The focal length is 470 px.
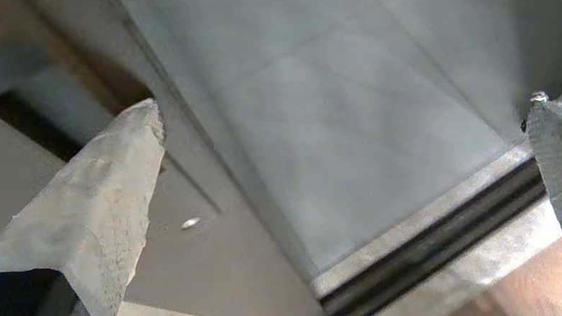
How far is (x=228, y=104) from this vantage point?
4.267 feet

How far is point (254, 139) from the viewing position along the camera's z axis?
126.5 cm

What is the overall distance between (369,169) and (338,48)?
363mm

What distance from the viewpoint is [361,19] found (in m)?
1.334

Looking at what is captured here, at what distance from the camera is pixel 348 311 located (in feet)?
3.689

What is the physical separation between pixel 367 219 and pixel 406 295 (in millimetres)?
206

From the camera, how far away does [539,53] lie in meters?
1.267

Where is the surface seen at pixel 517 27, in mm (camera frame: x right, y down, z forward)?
(685, -378, 1292)

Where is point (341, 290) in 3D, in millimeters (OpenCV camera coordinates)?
(149, 323, 1142)

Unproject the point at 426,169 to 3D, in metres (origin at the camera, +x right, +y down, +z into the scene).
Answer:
(0.386, 0.029, 1.214)

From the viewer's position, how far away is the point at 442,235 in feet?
3.772

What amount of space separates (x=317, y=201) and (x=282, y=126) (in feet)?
0.750

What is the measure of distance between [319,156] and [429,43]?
461 mm

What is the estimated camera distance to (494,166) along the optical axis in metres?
1.206

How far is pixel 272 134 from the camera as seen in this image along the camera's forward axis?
4.148 ft

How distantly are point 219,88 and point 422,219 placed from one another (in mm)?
658

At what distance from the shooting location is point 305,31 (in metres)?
1.341

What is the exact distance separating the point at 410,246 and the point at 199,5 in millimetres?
927
